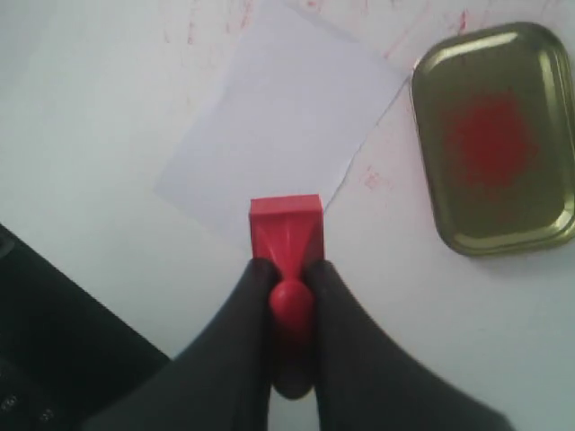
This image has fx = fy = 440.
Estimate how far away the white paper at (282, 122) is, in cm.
28.5
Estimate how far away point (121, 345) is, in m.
0.326
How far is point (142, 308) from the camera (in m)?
0.319
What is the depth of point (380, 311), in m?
0.290
